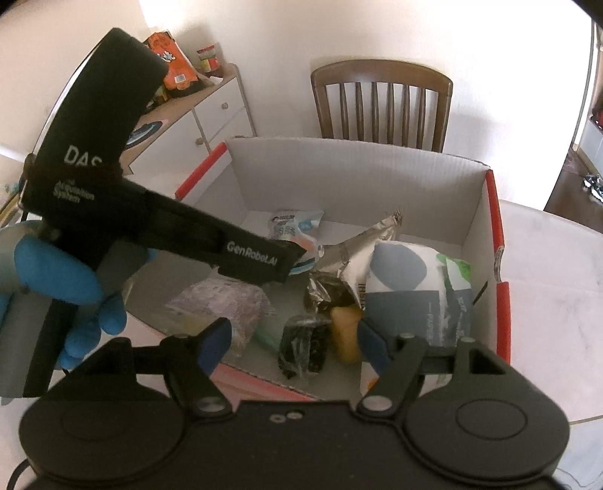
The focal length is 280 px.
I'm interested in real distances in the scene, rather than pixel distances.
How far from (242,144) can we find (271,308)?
16.4cm

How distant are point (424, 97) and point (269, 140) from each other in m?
0.685

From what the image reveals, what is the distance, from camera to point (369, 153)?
8.81 inches

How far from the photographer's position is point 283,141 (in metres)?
0.247

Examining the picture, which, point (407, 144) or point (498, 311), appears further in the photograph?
point (407, 144)

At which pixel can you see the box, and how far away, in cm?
(486,233), 17.4 cm

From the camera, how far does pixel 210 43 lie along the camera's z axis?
728 mm

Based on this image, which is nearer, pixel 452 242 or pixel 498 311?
pixel 498 311

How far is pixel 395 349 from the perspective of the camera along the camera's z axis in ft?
0.293

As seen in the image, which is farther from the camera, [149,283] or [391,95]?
[391,95]

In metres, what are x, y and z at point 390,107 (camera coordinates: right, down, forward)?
(0.298, -0.470, 0.753)

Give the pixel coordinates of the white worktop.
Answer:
(557, 271)

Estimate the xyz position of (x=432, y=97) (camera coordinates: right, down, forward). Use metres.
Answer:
(0.405, -0.471, 0.657)

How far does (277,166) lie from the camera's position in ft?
0.894

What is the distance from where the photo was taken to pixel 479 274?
178 millimetres

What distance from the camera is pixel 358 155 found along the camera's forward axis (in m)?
0.230

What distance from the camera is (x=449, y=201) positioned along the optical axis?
224 mm

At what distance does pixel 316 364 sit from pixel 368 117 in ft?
2.786

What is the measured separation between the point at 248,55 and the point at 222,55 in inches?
3.84
